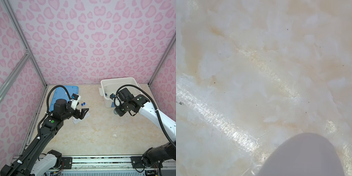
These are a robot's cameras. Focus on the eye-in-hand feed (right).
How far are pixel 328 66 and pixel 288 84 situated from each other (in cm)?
5.8

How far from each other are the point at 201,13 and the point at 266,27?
0.080 meters

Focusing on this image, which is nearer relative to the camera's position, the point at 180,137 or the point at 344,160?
the point at 344,160

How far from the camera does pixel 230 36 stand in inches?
11.70

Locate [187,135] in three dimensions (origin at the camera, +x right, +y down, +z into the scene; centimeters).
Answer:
(-8.8, 5.5, 32.4)

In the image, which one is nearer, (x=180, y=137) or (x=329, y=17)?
(x=329, y=17)

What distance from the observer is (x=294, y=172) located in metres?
0.083

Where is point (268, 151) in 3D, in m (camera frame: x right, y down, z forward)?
(0.009, 0.077, 0.302)

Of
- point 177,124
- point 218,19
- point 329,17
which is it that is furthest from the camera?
point 177,124

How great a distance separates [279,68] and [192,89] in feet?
0.361

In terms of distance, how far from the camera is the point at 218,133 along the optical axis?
314 mm

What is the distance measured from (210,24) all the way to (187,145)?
0.480ft

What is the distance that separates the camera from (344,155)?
0.914 ft

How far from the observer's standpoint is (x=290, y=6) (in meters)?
0.275

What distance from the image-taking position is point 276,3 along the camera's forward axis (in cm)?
27.9

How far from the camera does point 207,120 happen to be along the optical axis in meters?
0.316

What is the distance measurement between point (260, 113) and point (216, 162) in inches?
3.16

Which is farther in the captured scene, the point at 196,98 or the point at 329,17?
the point at 196,98

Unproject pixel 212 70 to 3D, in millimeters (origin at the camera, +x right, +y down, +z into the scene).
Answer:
(-59, -22, 307)

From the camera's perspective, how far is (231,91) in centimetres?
30.5

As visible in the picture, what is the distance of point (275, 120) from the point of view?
295 mm

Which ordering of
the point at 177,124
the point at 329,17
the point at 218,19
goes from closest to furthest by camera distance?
the point at 329,17
the point at 218,19
the point at 177,124

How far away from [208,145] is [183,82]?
0.081m
